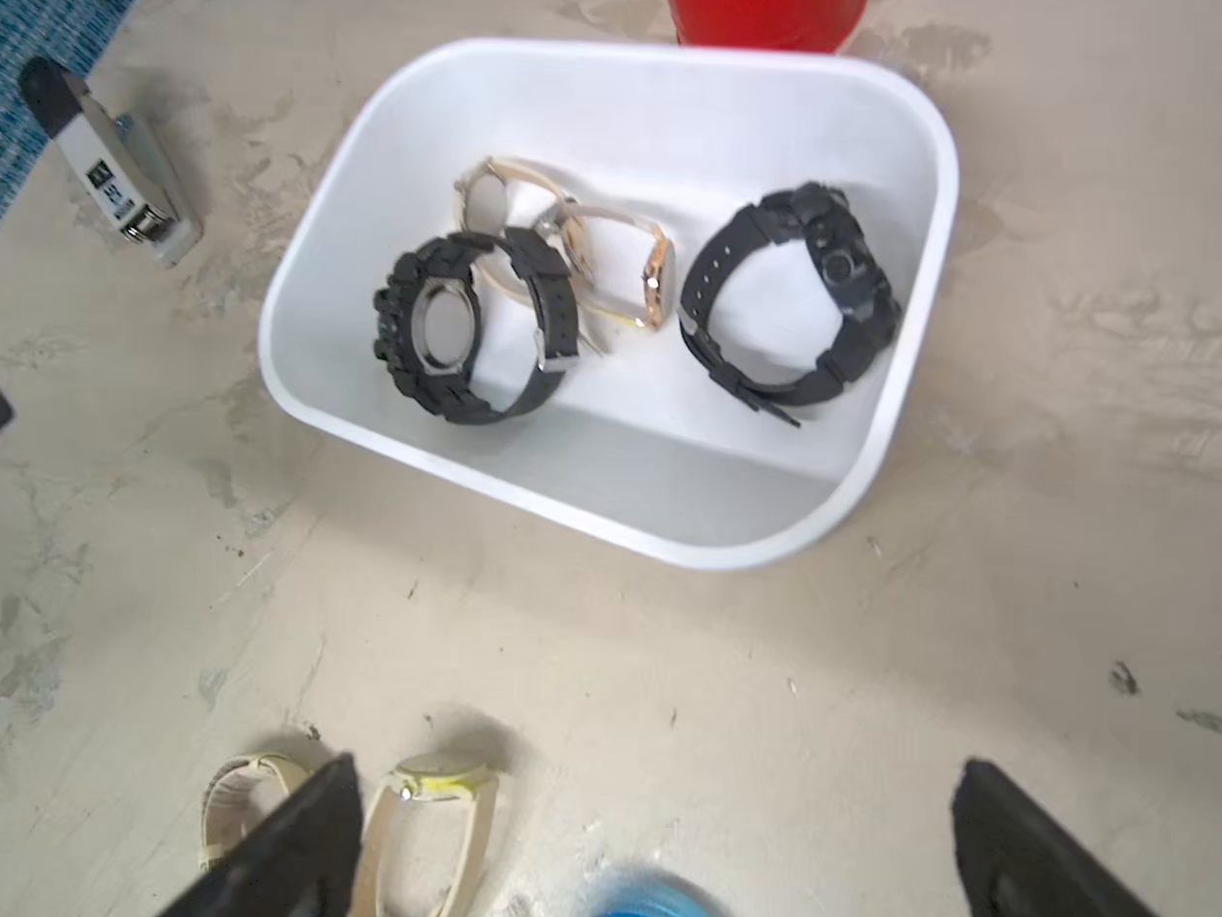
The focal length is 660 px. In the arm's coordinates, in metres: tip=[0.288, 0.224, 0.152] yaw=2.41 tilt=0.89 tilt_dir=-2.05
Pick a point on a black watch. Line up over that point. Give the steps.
Black watch: at (797, 214)
Going straight down, the gripper lands at: (788, 763)
Offset right in the picture ≈ 0.020 m
Offset up in the picture ≈ 0.167 m
Picture right, in the arm's axes = (cos(yaw), sin(yaw)) = (cos(2.41), sin(2.41)) = (-0.744, 0.668)
Picture up, in the arm's axes = (-sin(yaw), cos(yaw)) = (-0.668, -0.744)
Move = offset right × picture right + offset up × picture up = 0.020 × (-0.744, 0.668) + 0.167 × (-0.668, -0.744) = (-0.126, -0.111) m
Target = tip + move = (0.288, 0.224) + (-0.126, -0.111) = (0.162, 0.113) m
Length of the move = √((-0.126)² + (-0.111)²) = 0.168 m
Lined up to begin with (within 0.02 m)? 0.168 ≥ 0.02, so no
